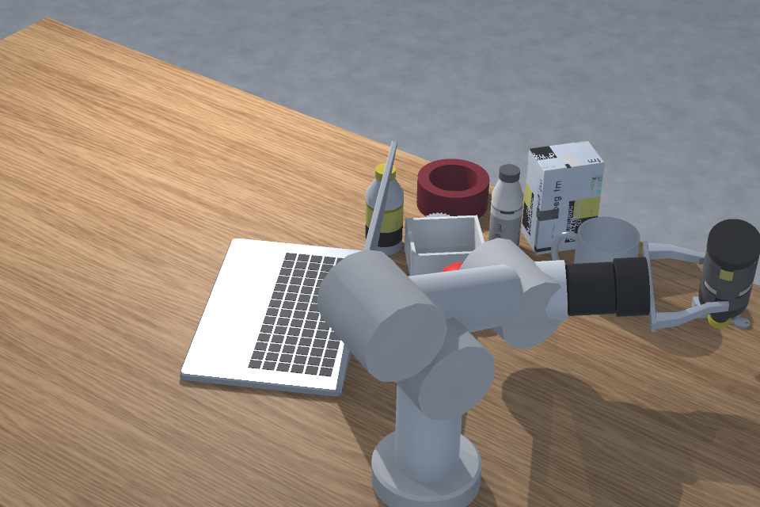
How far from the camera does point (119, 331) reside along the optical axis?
2.03 m

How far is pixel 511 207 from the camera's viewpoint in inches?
84.17

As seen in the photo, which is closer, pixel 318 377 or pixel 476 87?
pixel 318 377

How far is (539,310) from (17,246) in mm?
803

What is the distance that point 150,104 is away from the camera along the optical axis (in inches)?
99.87

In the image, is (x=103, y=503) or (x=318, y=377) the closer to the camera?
(x=103, y=503)

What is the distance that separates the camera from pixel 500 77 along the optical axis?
13.424ft

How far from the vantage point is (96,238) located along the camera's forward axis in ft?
7.26

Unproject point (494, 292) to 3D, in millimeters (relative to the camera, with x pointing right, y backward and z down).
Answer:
(138, -1789, 47)

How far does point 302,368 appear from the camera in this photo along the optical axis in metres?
1.96

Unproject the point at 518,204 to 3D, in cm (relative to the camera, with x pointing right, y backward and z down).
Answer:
(20.1, -214.1, -7.0)

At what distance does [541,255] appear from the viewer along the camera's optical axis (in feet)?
7.21

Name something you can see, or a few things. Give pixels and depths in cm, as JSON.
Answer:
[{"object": "bottle", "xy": [507, 205], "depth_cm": 213.5}]

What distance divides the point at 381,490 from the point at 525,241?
1.938 feet

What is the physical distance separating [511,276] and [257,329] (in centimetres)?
37.9

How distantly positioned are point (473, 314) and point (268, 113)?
0.89 metres

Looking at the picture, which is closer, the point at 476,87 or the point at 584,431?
the point at 584,431

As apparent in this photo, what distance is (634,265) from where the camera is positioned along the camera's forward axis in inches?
74.30
